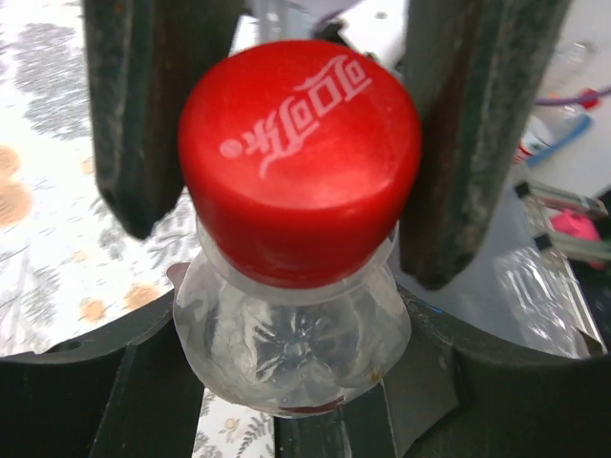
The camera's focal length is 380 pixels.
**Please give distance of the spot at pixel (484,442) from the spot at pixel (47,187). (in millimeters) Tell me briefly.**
The distance is about 368 mm.

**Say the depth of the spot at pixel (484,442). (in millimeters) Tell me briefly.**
The camera is 61 mm from the spot at pixel (484,442).

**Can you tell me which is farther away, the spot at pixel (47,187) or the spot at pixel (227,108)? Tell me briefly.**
I think the spot at pixel (47,187).

